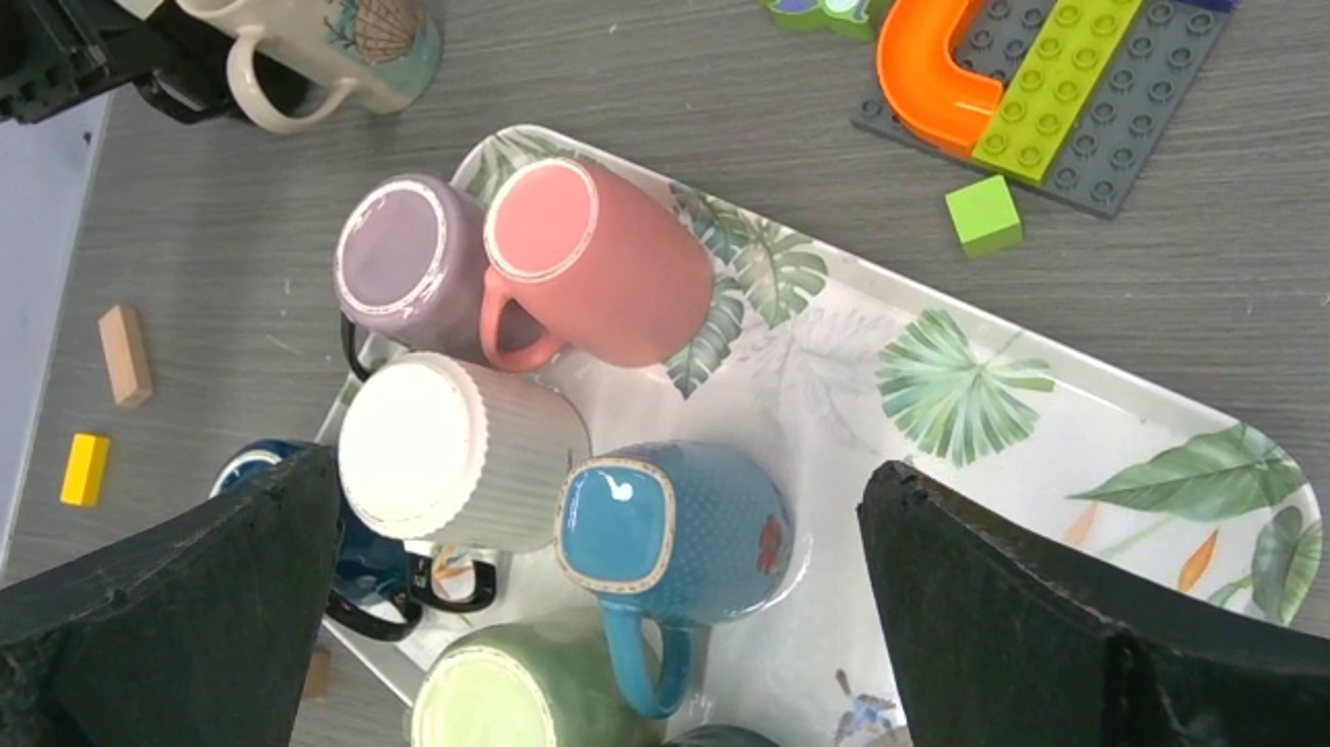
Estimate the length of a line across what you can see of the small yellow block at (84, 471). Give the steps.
Actual size ≈ 5.1 cm
Opposite edges: (78, 504), (93, 433)
Size in the image = √((93 - 78)² + (504 - 433)²) = 73 px
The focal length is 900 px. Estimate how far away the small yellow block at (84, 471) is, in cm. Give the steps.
Distance = focal length × actual size / size in the image = 900 × 5.1 / 73 = 62.9 cm
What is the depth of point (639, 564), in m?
0.327
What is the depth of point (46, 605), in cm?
8.4
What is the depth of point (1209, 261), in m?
0.363
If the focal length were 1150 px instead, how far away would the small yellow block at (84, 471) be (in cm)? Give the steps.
Distance = focal length × actual size / size in the image = 1150 × 5.1 / 73 = 80.3 cm
